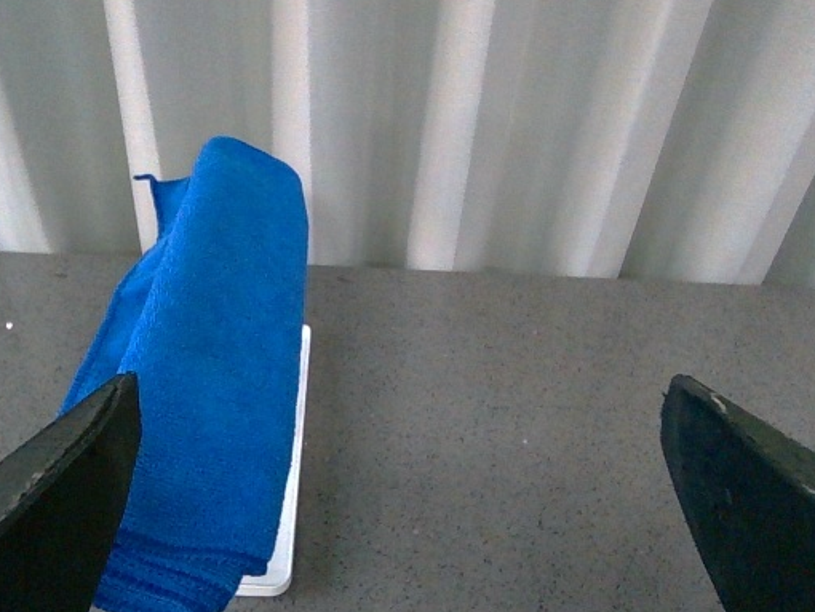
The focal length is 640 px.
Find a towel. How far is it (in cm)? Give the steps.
Location: (211, 355)
Edge pixels: (77, 374), (305, 391)
Apparent size = √((305 - 77)² + (391 - 374)²) = 229 px
Actual size ≈ 11.3 cm
Distance = focal length × actual size / apparent size = 640 × 11.3 / 229 = 31.6 cm
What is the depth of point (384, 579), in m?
0.378
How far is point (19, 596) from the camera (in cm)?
7.0
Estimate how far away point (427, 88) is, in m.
0.593
